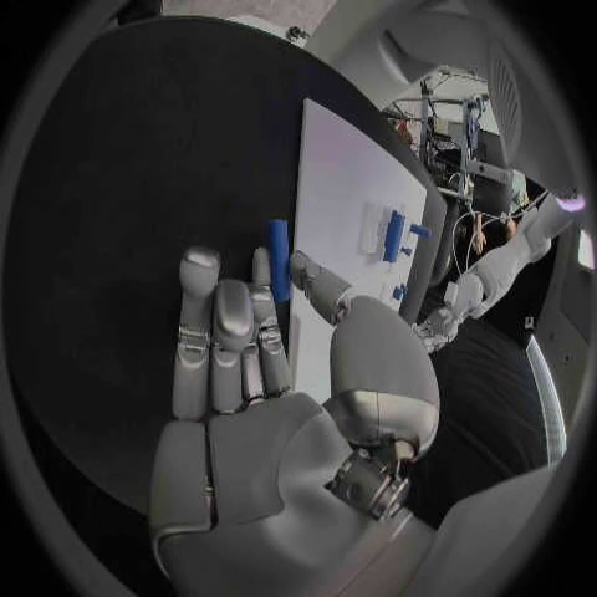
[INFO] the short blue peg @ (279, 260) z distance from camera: 135 millimeters.
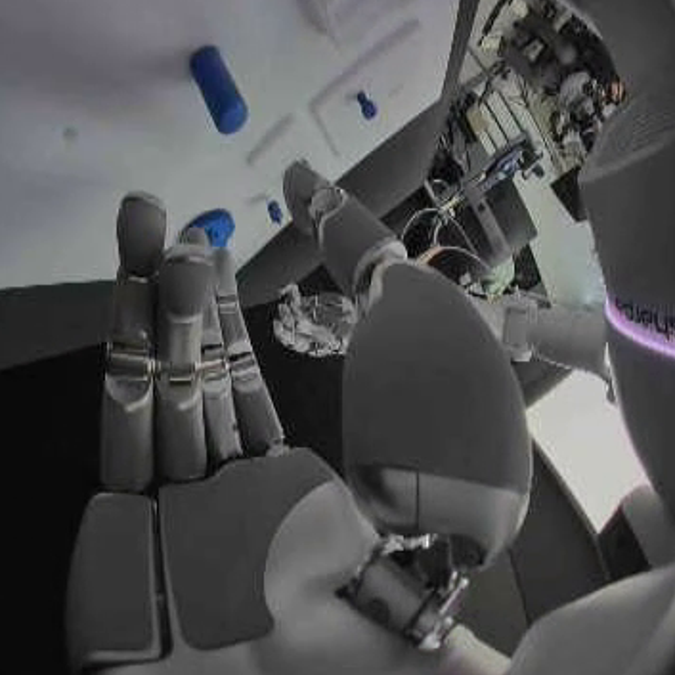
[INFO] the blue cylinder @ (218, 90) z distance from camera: 77 millimeters.
